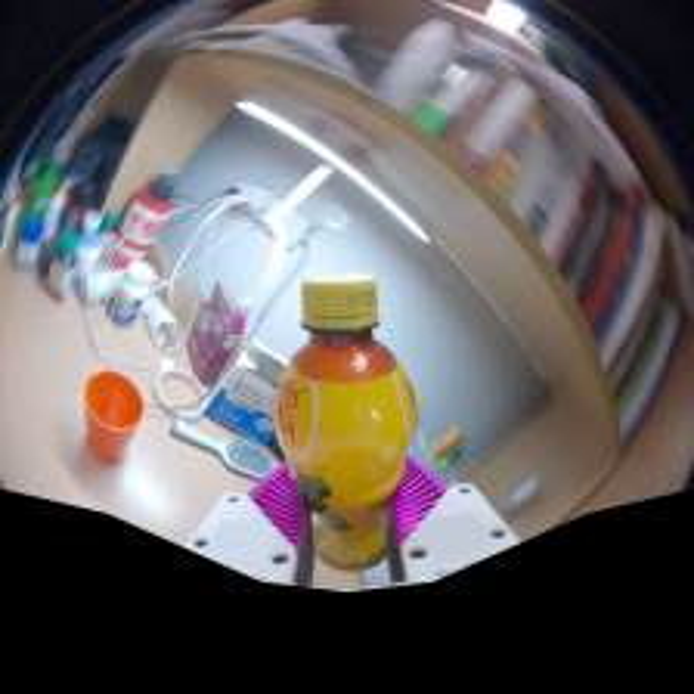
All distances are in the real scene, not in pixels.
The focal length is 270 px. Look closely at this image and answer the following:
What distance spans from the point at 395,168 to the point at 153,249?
0.545 meters

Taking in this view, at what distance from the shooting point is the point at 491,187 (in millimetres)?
171

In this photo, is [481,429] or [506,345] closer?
[506,345]

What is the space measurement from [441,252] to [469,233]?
0.287 metres

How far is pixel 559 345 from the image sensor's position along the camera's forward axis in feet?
0.896

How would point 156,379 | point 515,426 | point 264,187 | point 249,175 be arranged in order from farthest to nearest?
point 515,426
point 249,175
point 264,187
point 156,379

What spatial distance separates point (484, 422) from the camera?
0.633 meters

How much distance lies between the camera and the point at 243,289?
60.1 cm

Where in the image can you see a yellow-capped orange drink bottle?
[348,404]

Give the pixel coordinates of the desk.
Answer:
[79,342]

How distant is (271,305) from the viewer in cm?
60.7

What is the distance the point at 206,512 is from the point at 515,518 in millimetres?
521

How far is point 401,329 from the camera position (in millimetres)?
594

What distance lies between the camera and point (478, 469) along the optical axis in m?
0.553

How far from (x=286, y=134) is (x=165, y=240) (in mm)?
411

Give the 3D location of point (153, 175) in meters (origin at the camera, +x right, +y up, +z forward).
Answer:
(-0.428, 0.374, 0.373)

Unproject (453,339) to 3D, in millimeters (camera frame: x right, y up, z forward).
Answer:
(240, 14, 586)

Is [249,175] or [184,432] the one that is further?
[249,175]

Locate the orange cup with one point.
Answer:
(113,410)

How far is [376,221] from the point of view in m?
0.534
